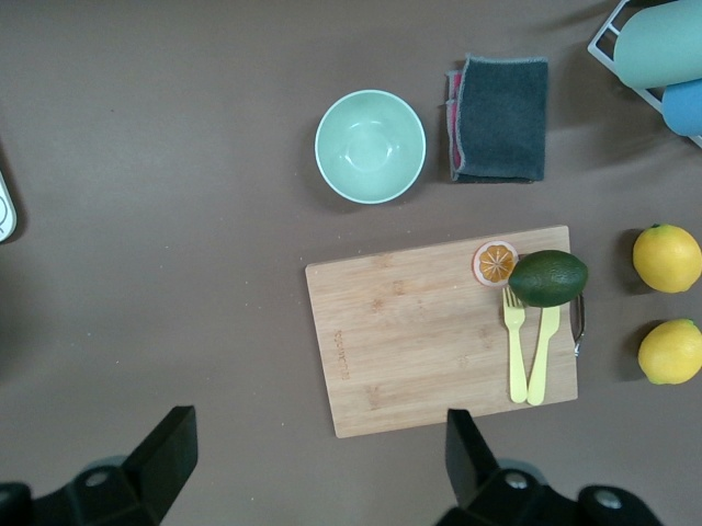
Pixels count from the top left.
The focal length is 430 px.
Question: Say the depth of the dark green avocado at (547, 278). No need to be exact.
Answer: I'd say 19 in.

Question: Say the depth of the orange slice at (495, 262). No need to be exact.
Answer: I'd say 21 in.

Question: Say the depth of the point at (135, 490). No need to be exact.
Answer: I'd say 4 in.

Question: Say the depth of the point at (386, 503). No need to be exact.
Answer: I'd say 24 in.

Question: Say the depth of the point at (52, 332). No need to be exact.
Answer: I'd say 21 in.

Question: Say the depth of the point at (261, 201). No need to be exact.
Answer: I'd say 20 in.

